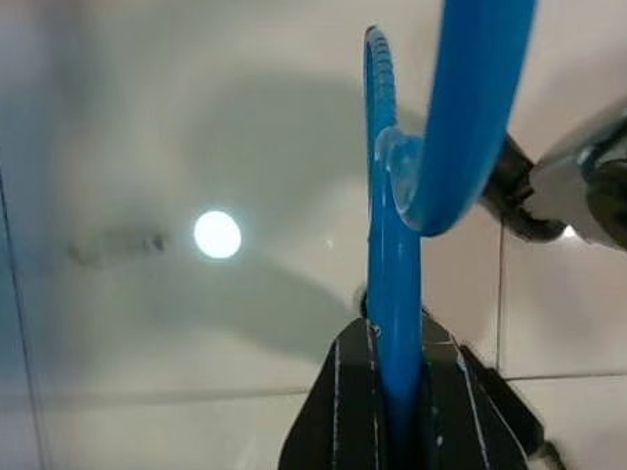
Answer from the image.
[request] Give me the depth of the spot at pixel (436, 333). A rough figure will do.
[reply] 9 centimeters
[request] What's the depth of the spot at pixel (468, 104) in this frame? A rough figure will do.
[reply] 6 centimeters
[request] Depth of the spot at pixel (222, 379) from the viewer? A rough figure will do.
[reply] 69 centimeters
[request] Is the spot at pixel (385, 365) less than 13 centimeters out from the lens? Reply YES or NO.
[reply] YES
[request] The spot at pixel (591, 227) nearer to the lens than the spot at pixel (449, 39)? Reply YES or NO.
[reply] NO
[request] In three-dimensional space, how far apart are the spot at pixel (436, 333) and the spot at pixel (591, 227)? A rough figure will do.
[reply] 38 centimeters
